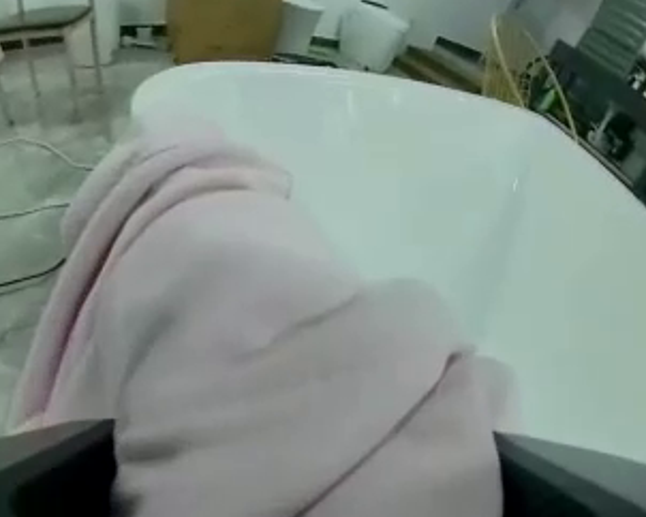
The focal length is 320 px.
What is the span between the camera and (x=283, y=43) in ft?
6.571

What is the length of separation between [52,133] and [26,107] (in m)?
0.312

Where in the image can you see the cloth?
[272,441]

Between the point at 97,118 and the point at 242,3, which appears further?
the point at 242,3

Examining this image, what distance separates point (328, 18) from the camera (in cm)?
248.9

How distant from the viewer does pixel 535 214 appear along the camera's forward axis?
1.826 feet

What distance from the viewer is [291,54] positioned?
198.9 cm

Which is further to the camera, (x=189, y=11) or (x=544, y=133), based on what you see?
(x=189, y=11)

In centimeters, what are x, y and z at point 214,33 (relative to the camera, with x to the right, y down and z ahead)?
(-59.1, -129.3, 157.5)

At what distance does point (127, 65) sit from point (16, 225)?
4.346 ft

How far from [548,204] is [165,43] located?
2400 mm

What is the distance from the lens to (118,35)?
62.11 inches

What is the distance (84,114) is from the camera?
1.120 meters

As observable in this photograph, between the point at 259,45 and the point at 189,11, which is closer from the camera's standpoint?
the point at 189,11

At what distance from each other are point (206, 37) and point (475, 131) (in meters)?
1.776

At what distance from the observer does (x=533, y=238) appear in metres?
0.563

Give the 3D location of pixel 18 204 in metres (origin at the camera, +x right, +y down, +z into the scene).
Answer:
(-0.941, -0.184, 0.756)

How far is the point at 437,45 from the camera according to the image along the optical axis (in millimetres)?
3194
